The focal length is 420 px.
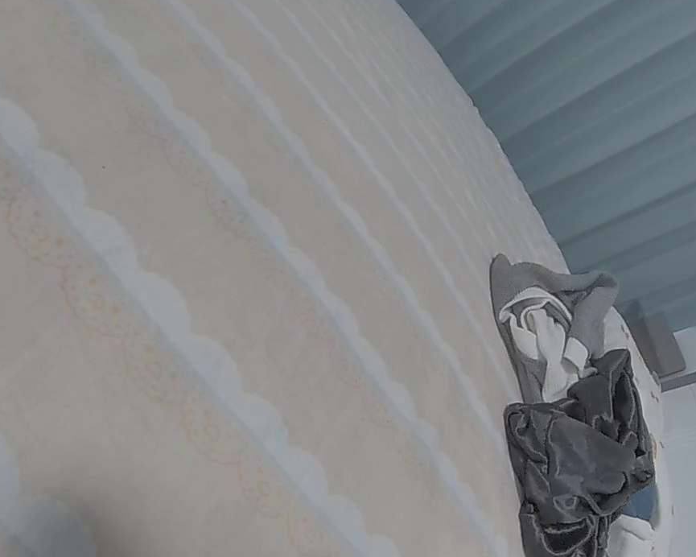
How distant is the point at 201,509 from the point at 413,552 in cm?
12.4

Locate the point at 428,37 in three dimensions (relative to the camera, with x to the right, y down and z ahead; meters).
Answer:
(0.290, -0.812, 1.371)

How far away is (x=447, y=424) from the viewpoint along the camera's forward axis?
0.255 meters

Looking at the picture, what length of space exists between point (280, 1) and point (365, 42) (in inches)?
7.05

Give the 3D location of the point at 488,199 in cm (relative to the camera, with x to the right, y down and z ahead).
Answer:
(21.0, -12.2, 63.7)

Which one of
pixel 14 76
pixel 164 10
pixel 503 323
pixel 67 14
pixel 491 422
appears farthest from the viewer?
pixel 503 323

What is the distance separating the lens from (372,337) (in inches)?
8.88

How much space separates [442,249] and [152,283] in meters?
0.282

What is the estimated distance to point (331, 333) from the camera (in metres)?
0.200

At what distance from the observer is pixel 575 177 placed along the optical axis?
140.8cm

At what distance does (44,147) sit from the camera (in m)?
0.124

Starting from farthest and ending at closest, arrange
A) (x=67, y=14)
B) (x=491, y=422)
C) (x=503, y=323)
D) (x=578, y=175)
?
1. (x=578, y=175)
2. (x=503, y=323)
3. (x=491, y=422)
4. (x=67, y=14)

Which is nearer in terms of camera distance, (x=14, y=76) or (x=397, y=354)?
(x=14, y=76)

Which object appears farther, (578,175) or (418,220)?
(578,175)

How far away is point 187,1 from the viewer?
0.247m

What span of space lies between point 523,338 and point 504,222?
30.1 centimetres

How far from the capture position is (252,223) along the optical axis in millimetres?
191

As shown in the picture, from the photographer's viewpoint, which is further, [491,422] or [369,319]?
[491,422]

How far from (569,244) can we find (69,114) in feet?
5.428

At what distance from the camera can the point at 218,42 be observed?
0.817ft

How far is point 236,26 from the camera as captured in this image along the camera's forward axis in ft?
0.912

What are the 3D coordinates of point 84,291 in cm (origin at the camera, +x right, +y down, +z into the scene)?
(-8.1, 0.1, 11.4)

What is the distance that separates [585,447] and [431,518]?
207 mm
